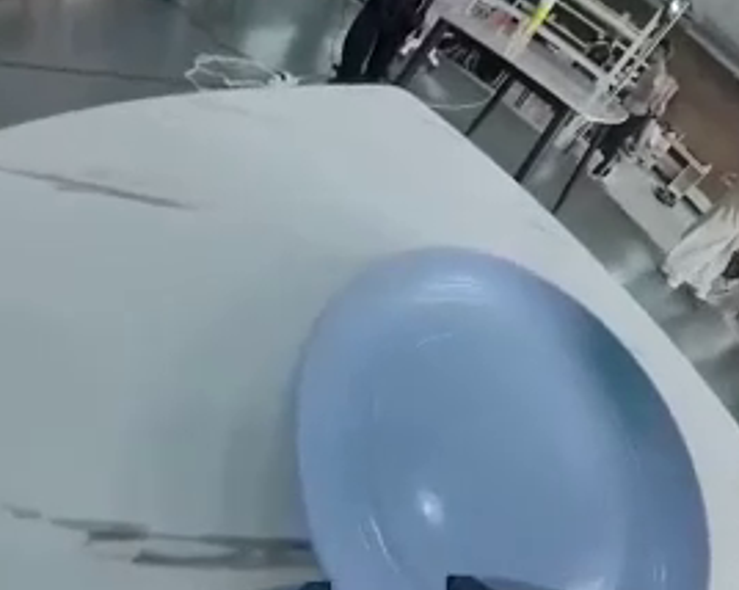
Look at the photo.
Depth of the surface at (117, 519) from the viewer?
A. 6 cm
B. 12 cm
B.
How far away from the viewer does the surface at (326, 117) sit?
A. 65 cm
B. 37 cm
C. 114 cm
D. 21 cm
B.
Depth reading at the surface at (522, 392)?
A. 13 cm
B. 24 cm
B.
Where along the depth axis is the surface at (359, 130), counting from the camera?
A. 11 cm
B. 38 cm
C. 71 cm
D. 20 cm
B.
